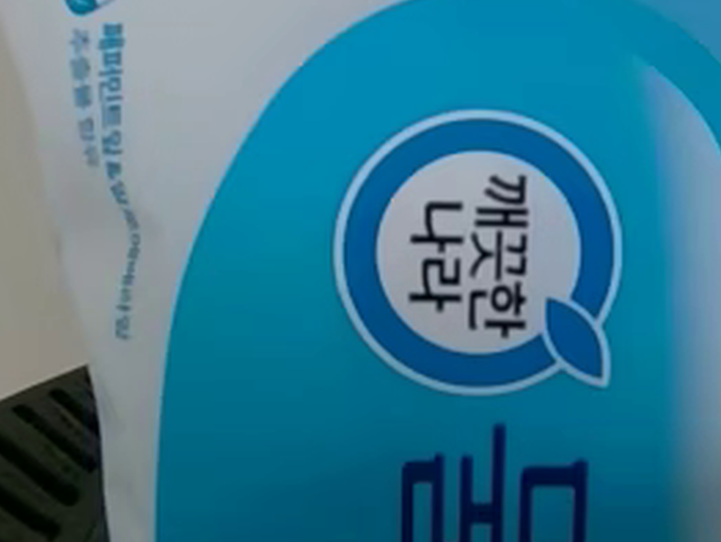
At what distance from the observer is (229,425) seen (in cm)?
8.2

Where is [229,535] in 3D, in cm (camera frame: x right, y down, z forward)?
(-0.9, 2.0, 8.3)

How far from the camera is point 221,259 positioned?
0.267ft

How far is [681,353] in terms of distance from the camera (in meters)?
0.08

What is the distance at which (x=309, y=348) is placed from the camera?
0.08 m

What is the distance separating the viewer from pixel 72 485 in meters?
0.10

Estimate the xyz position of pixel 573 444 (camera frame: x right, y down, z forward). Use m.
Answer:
(0.016, 0.013, 0.079)

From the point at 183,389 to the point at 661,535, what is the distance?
3.7 centimetres

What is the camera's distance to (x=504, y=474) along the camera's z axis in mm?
79

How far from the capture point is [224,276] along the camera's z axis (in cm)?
8.1

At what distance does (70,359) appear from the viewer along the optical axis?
0.556 ft

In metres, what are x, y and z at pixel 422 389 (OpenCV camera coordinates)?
(0.005, 0.009, 0.080)

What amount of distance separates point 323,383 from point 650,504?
0.03m

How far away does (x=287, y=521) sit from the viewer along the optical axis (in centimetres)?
8.2
